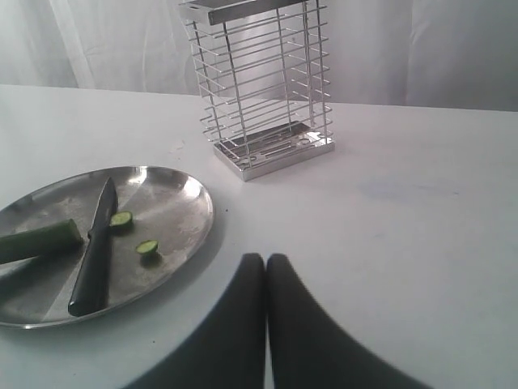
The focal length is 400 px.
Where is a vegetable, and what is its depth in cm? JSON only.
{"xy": [60, 237], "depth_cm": 40.6}
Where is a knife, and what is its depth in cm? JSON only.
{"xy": [89, 299], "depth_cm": 33.6}
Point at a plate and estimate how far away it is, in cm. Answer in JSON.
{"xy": [171, 207], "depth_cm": 46.5}
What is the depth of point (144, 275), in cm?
37.3
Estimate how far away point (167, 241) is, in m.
0.41
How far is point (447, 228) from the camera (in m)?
0.40
